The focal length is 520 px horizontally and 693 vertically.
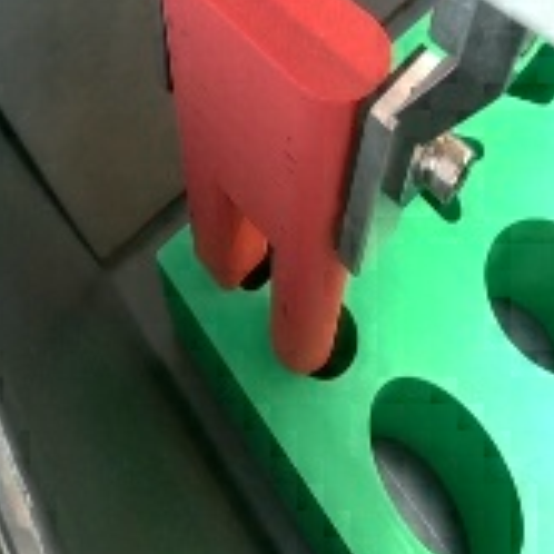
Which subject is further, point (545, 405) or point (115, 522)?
point (545, 405)

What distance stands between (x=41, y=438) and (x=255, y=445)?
0.13m

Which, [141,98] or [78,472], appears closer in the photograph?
[78,472]

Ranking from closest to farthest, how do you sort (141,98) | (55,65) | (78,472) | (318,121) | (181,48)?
(78,472)
(318,121)
(181,48)
(55,65)
(141,98)

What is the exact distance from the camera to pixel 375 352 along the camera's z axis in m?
0.20

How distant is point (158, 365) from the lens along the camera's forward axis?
0.789 ft

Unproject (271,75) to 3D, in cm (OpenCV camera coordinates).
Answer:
(-0.1, -3.5, 11.9)

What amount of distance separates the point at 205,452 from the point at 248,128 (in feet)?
0.41

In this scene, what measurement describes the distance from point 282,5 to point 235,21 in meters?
0.01

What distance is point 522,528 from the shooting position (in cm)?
17.4

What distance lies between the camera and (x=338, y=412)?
7.30 inches

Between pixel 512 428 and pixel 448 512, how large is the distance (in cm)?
5.0

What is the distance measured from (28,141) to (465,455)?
211 millimetres

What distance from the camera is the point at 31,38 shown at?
0.751ft

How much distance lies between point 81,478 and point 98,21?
0.20 metres

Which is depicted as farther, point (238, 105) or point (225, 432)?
point (225, 432)

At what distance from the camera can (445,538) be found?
0.22 m

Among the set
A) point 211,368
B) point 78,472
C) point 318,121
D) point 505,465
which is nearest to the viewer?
point 78,472

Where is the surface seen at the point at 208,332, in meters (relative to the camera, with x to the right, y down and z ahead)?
(-0.026, 0.015, 0.195)

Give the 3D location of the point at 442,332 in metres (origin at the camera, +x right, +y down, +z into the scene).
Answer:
(0.061, 0.015, 0.199)

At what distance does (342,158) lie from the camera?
0.12 m

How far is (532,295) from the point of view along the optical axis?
0.25 metres

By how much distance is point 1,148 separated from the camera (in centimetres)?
20.2
